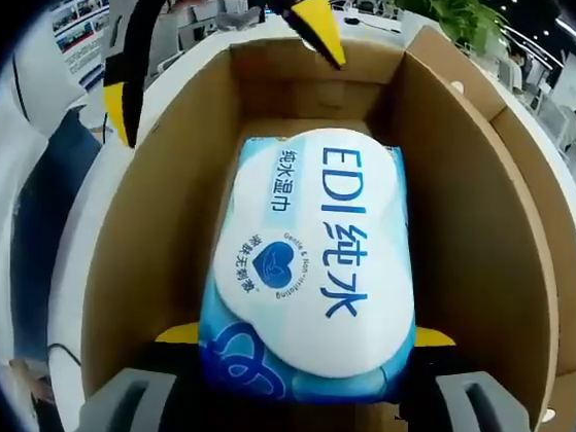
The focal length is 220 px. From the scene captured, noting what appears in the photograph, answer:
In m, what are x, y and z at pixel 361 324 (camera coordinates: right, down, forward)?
(0.024, 0.035, 0.061)

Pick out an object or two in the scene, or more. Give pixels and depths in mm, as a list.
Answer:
- open box (468,238): 80 mm
- wipes pack (308,258): 74 mm

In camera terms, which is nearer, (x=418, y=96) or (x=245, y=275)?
(x=245, y=275)

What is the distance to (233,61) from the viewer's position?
14.9 cm

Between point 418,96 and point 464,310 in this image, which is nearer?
point 464,310

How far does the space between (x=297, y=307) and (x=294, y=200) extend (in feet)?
0.14

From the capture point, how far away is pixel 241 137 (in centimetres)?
19.6

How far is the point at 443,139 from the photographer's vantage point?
10.0 cm

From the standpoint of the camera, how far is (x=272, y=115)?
0.668 ft

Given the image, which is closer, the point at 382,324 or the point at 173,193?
the point at 382,324

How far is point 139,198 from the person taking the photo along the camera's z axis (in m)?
0.07

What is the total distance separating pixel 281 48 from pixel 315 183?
0.13 meters

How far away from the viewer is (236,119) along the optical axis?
185 mm

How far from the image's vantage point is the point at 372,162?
96mm

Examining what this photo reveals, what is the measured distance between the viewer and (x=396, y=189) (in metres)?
0.09

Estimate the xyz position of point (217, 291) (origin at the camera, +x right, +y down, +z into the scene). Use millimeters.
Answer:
(-26, 27, 73)

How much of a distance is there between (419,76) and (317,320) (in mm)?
173

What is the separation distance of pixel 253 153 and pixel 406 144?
119 mm
